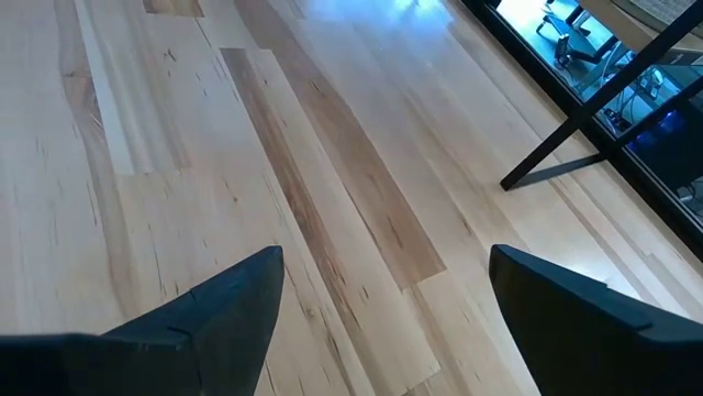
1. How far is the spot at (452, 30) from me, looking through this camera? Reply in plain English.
Measured from the camera, the spot at (452, 30) is 18.8 inches away.
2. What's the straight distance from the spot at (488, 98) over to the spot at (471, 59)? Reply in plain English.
Measured point to point, the spot at (488, 98) and the spot at (471, 59) are 2.9 inches apart.
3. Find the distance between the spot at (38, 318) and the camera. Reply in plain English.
Measured from the camera, the spot at (38, 318) is 5.9 inches away.
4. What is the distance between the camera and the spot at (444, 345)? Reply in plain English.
The range from the camera to the spot at (444, 345) is 8.4 inches.
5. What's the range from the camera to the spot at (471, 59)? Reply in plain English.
Seen from the camera, the spot at (471, 59) lies at a depth of 17.6 inches.
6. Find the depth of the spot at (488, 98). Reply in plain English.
The z-distance from the camera to the spot at (488, 98) is 16.0 inches.
